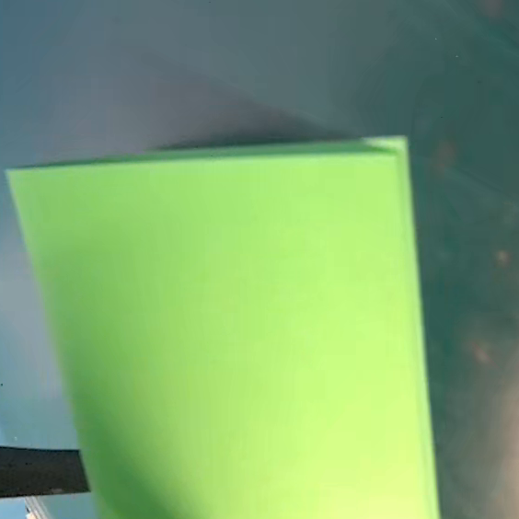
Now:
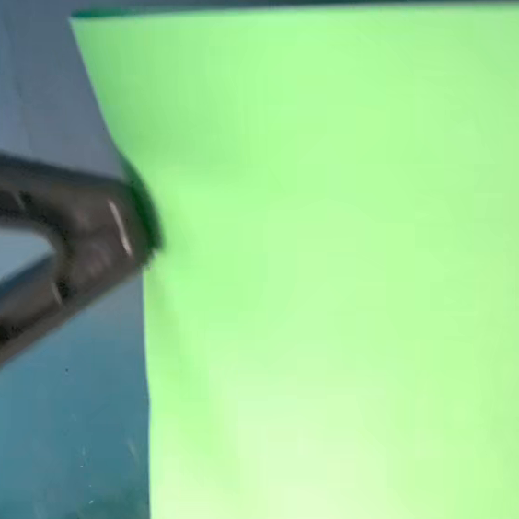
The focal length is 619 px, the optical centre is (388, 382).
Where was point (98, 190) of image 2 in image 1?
moved
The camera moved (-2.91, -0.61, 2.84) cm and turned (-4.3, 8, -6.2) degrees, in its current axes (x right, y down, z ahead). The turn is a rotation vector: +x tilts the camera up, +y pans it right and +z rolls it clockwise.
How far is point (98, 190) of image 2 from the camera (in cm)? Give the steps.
Same point in image 1: it moved, so can't triangulate
Depth ≈ 10.0 cm
